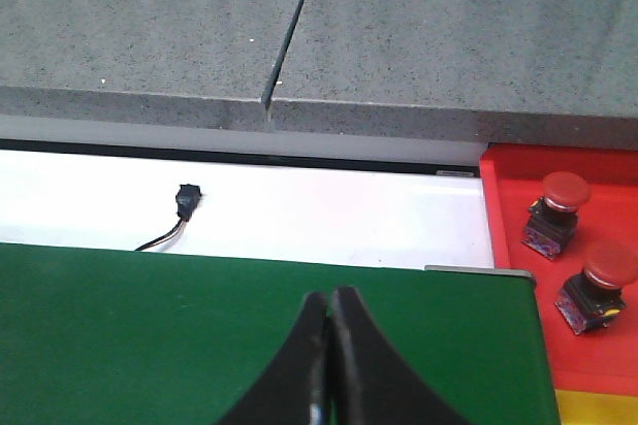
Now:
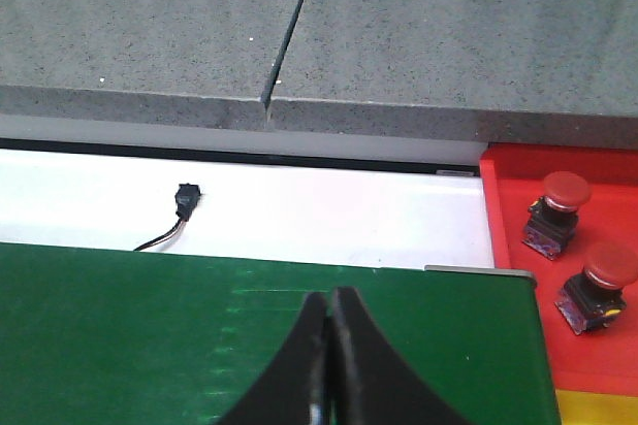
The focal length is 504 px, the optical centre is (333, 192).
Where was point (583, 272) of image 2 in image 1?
[583, 272]
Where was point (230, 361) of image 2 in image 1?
[230, 361]
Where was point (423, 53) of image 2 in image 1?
[423, 54]
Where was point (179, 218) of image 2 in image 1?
[179, 218]
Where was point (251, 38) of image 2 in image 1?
[251, 39]
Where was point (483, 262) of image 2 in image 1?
[483, 262]
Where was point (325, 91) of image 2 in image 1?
[326, 91]
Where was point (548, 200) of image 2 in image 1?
[548, 201]
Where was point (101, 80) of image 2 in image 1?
[102, 81]
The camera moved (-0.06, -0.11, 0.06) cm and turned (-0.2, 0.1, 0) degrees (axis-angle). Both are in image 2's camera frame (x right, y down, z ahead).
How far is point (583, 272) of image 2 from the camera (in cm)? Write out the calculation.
In image 1: (583, 272)
Lens distortion: small
Without the rotation = (583, 272) rotated by (0.2, -0.1, 0) degrees = (582, 270)
Shift in y = 270 − 272 = -2 px, too small to triangulate
Estimated depth ≈ 37.9 cm
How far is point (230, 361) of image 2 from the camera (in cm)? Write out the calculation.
In image 1: (230, 361)
Lens distortion: small
Without the rotation = (230, 361) rotated by (0.2, -0.1, 0) degrees = (229, 359)
Shift in y = 359 − 361 = -2 px, too small to triangulate
Estimated depth ≈ 33.2 cm
